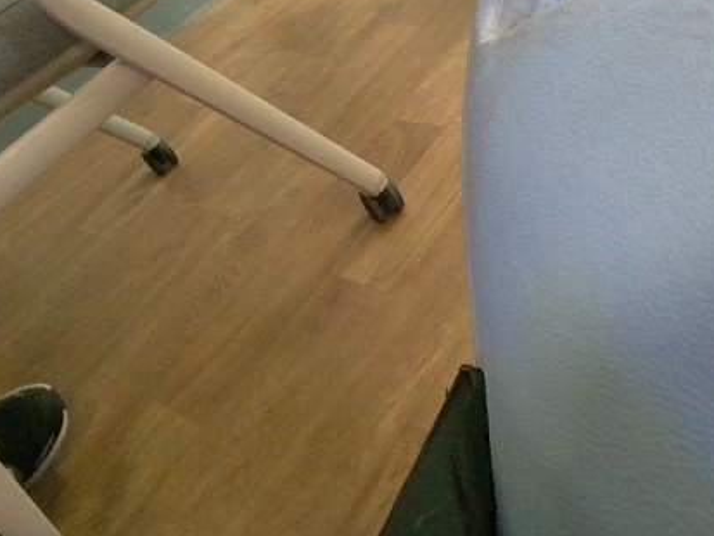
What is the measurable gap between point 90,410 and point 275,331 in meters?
0.245

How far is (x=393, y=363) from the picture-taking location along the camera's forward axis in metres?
0.724

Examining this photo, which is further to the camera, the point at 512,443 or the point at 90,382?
the point at 90,382

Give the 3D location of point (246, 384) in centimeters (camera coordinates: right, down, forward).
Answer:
(-12.1, 13.0, 79.3)

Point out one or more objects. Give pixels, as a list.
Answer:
- chair leg (208,76)

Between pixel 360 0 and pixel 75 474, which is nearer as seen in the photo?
pixel 75 474

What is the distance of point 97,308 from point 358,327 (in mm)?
435

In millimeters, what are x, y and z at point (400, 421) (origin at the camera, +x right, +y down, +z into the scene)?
(43, 148, 672)

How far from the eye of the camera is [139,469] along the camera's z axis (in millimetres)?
771

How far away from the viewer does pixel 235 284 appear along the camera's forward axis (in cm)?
93.2

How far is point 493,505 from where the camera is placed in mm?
71

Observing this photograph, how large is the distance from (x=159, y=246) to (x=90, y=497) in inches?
16.04

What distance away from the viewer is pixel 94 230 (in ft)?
3.878

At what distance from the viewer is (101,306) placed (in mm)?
1015

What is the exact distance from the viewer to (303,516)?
0.650 metres

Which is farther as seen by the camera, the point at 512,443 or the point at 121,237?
the point at 121,237

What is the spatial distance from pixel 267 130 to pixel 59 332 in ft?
1.690

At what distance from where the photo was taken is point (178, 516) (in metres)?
0.710
